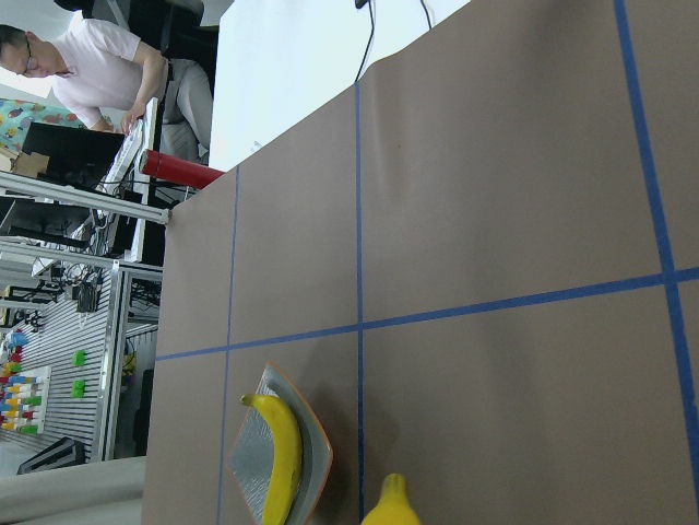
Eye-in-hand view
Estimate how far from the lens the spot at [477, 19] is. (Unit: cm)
About 64.7 centimeters.

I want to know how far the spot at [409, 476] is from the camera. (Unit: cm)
About 61.7 centimeters.

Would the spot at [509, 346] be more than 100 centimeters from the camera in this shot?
No.

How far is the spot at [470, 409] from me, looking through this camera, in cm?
About 56.6 centimeters.

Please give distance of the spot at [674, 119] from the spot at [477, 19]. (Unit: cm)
About 29.7 centimeters.

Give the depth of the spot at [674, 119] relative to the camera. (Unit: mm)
About 450 millimeters.

